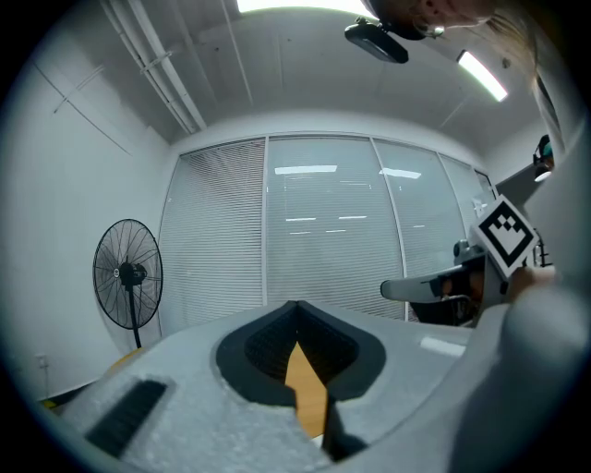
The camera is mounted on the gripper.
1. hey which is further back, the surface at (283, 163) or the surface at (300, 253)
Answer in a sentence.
That would be the surface at (283, 163).
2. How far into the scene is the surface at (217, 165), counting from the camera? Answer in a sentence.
It's about 1.180 m away.
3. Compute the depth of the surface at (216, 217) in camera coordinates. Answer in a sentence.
I'd estimate 1.058 m.
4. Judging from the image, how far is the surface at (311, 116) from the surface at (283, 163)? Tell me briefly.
0.766 m
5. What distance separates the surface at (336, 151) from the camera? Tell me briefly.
Somewhere near 1.194 m.
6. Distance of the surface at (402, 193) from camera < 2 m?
Yes.
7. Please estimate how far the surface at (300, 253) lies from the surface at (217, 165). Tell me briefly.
Looks like 1.153 m.
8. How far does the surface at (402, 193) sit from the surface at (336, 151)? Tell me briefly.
0.737 m
